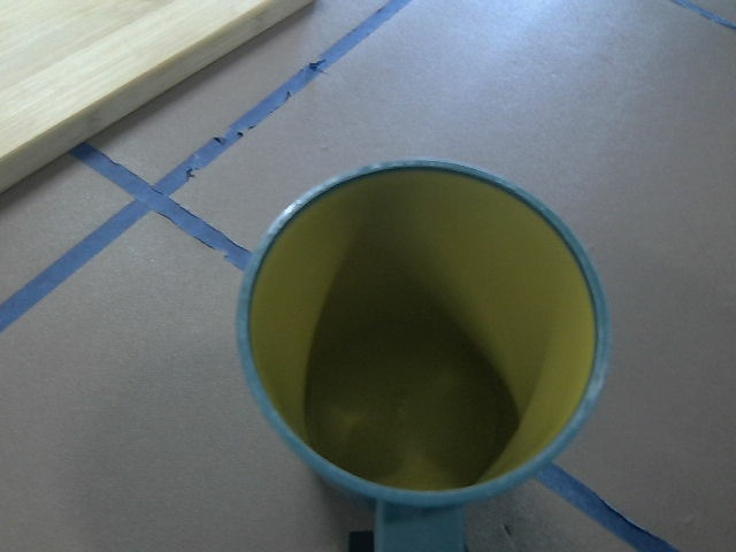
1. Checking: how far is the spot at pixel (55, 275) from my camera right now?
I'd estimate 8.7 in.
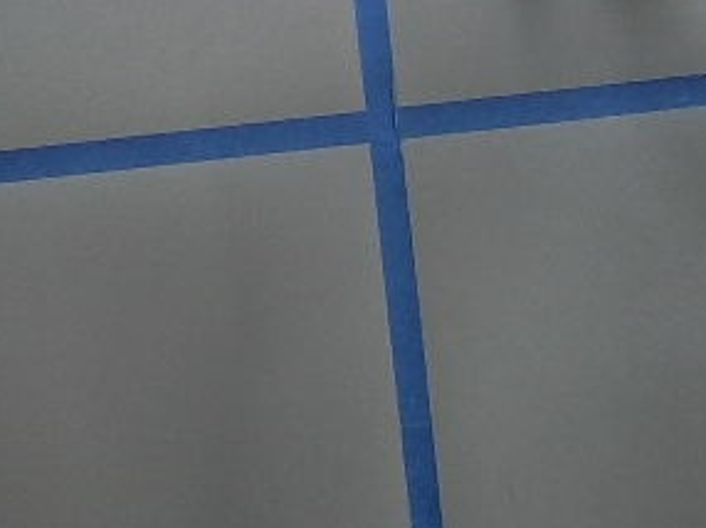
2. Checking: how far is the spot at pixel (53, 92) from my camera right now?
I'd estimate 13.6 in.
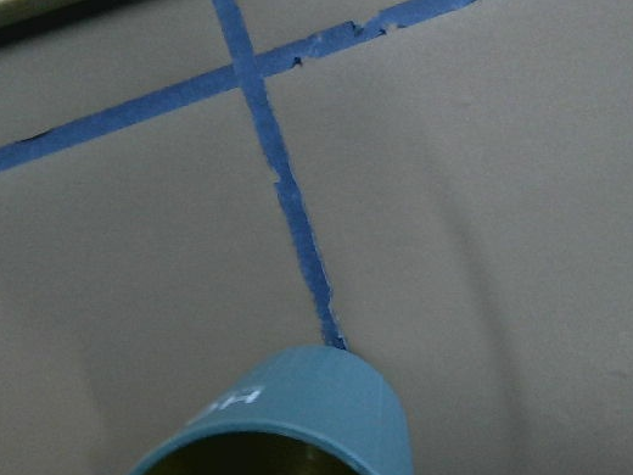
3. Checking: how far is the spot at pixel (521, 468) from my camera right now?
I'd estimate 8.9 in.
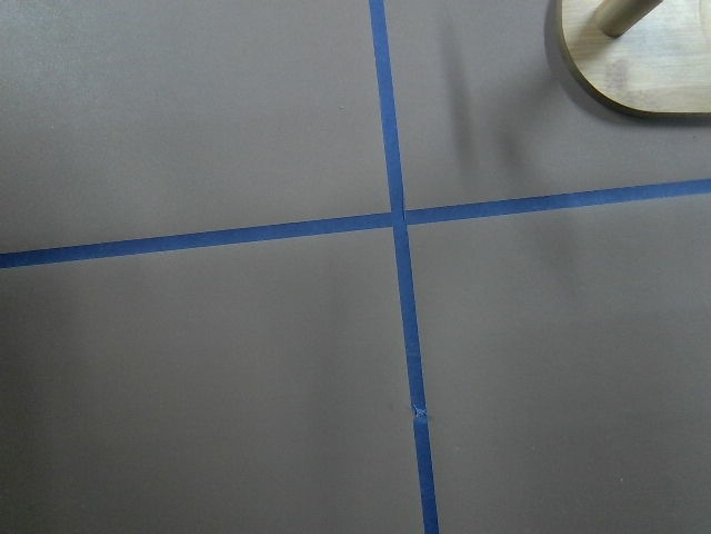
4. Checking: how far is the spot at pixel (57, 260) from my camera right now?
I'd estimate 13.8 in.
